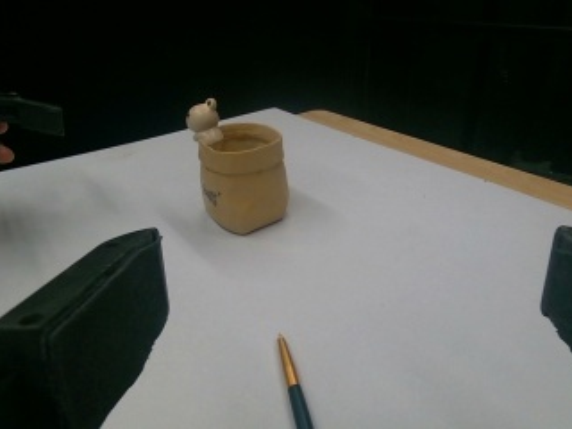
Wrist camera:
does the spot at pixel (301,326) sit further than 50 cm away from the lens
nope
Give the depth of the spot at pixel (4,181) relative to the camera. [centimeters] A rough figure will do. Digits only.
47
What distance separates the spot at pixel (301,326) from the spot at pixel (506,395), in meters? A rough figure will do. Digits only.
0.12
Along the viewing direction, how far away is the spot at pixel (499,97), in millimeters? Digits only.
1380
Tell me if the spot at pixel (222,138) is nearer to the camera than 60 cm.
yep
